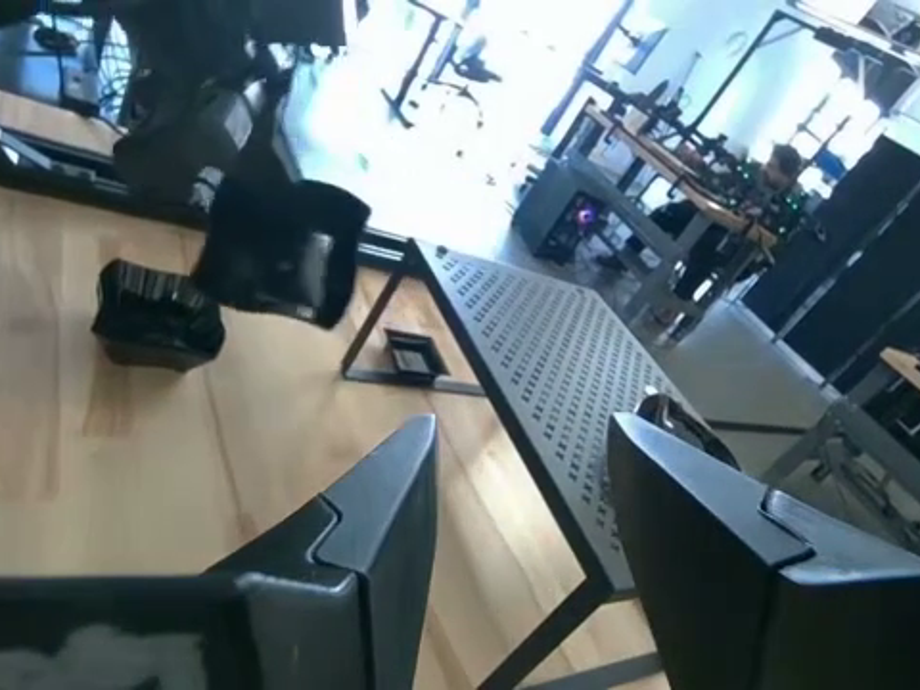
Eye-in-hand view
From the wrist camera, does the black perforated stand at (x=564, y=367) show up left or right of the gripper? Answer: Right
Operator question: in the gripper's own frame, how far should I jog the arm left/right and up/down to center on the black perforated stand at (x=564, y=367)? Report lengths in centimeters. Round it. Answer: Right by 5 centimetres, then down by 13 centimetres
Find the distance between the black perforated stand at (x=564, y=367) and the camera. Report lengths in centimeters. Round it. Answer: 48 centimetres
